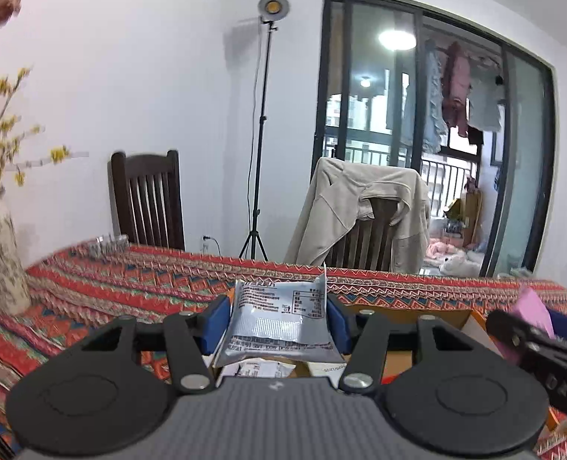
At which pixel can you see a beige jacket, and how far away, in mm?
(358, 208), 1091 mm

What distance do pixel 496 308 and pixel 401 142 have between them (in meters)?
1.717

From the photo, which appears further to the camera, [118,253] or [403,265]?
[403,265]

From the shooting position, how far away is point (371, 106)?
6.037 ft

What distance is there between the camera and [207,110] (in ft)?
4.432

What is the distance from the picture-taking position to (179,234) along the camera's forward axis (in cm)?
107.8

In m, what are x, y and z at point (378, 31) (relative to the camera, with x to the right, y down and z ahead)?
(0.721, -1.487, 1.615)

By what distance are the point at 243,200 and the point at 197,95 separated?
0.798 m

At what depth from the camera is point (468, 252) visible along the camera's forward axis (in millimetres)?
3015

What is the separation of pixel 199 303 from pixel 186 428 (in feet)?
1.305

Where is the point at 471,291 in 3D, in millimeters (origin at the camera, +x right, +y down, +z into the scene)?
(420, 136, 509)

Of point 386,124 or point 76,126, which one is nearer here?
point 76,126

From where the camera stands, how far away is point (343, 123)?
5.880ft

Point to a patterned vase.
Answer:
(0, 253)

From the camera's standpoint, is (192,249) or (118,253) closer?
(118,253)

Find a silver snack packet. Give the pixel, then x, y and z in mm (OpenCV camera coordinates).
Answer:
(280, 323), at (-1, 46, 131)

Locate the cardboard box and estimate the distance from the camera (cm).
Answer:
[457, 317], 31.0 cm

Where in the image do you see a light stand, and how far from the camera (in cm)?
(261, 133), 159.8 cm

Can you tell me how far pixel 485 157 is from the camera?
3064mm

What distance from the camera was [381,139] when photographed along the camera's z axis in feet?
6.257

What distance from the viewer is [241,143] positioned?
1756 millimetres

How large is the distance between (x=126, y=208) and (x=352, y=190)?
0.823 meters

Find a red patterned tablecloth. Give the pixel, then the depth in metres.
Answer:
[138, 279], 0.461 metres
